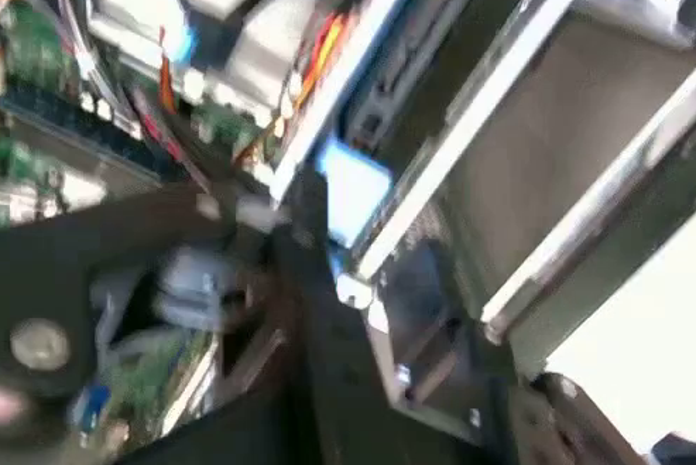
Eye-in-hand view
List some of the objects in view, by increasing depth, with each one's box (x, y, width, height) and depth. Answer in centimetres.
black cable: [127, 85, 133, 109]; 24.6 cm
colored wire bundle: [158, 27, 18, 86]; 25.4 cm
green circuit board: [4, 1, 256, 156]; 28.4 cm
green circuit board: [99, 328, 113, 119]; 40.3 cm

